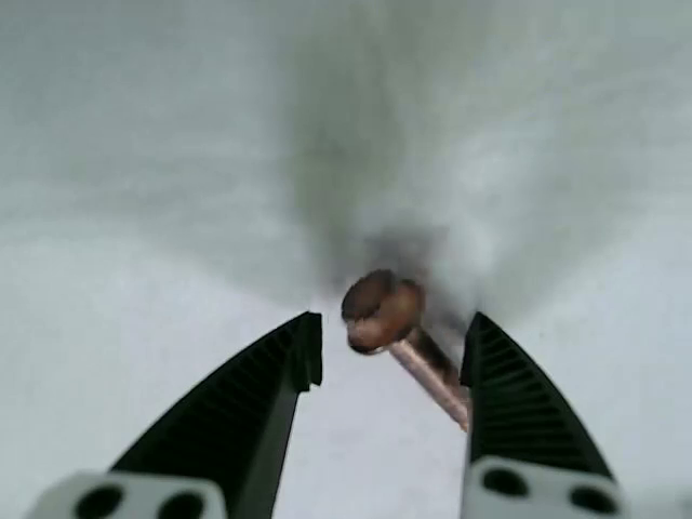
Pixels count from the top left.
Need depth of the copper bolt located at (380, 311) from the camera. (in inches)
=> 4.6 in
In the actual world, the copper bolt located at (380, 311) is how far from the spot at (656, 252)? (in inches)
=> 2.6 in
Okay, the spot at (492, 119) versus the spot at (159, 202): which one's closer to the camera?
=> The spot at (492, 119)
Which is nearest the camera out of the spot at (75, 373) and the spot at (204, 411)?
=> The spot at (204, 411)
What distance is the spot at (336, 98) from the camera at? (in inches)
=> 4.3 in
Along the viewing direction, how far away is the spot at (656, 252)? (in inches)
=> 4.5 in
